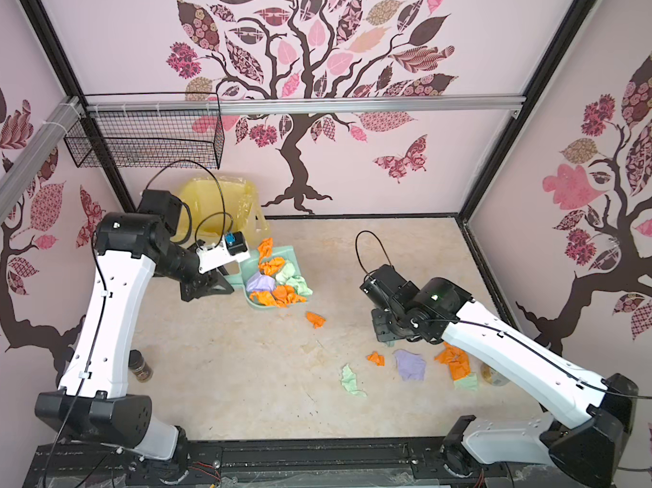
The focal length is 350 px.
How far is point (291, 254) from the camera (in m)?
0.756
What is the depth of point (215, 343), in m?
0.941
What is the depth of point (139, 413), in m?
0.463
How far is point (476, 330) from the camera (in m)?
0.478
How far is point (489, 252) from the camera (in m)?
1.180
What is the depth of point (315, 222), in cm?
122.9
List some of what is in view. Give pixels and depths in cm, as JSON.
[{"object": "purple paper front cluster", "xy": [411, 366], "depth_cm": 89.2}]
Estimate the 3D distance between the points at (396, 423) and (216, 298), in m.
0.576
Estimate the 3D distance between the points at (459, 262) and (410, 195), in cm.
28.1
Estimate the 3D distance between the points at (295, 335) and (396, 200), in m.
0.614
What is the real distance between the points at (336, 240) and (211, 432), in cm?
68.0
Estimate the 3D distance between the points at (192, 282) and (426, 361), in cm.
64.9
